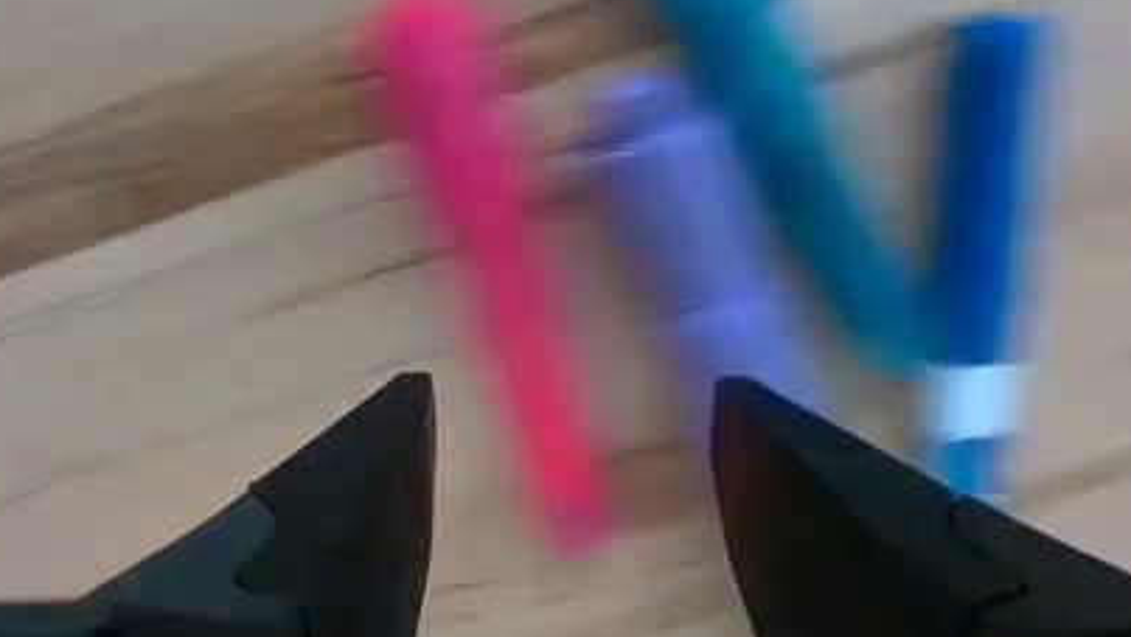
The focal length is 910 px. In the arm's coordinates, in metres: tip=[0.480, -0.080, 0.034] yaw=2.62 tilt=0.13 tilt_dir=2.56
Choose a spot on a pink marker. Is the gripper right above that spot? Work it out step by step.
Pink marker: pixel (486, 245)
Going straight down, the gripper lands at: (562, 355)
Offset right in the picture ~ -0.011 m
Offset up in the picture ~ 0.017 m
Picture right, in the arm's axes = (cos(yaw), sin(yaw)) = (cos(2.62), sin(2.62)) = (-0.867, 0.498)
Picture up, in the arm's axes = (-sin(yaw), cos(yaw)) = (-0.498, -0.867)
Move = offset right * picture right + offset up * picture up = -0.011 * (-0.867, 0.498) + 0.017 * (-0.498, -0.867) = (0.001, -0.020) m
Target = tip + move = (0.480, -0.080) + (0.001, -0.020) = (0.481, -0.100) m
Length of the move = sqrt(0.001**2 + (-0.020)**2) = 0.02002 m
Lined up (within 0.02 m)? 0.02002 >= 0.02, so no
